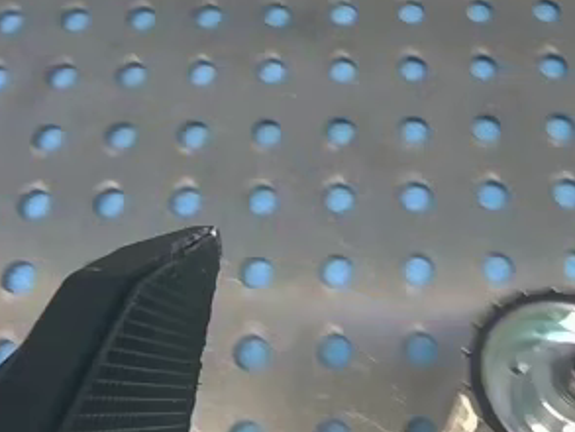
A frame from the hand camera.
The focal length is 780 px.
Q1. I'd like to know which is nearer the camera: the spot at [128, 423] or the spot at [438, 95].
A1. It looks like the spot at [128, 423] is nearer.

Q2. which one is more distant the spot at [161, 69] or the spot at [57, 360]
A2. That would be the spot at [161, 69].

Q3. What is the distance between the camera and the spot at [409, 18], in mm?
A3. Its depth is about 216mm.

